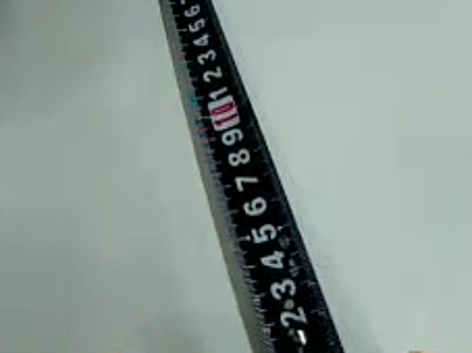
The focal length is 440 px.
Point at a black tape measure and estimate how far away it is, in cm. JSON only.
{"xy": [290, 310], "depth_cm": 13.4}
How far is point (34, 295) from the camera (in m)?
0.144
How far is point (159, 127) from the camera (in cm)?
17.7
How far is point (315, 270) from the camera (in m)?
0.138
